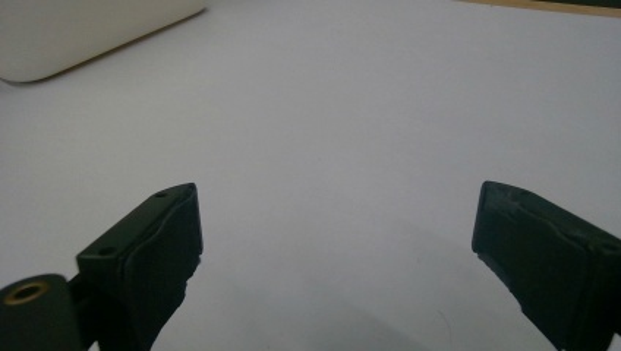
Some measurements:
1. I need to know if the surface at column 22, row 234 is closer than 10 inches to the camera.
Yes.
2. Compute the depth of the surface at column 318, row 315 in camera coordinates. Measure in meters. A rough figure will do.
0.13 meters.
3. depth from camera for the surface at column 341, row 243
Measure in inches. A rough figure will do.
6 inches.
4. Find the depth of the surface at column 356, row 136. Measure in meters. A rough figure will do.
0.21 meters.
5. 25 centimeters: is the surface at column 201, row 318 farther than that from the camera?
No.
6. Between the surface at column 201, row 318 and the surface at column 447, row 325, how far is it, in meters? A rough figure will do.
0.10 meters.
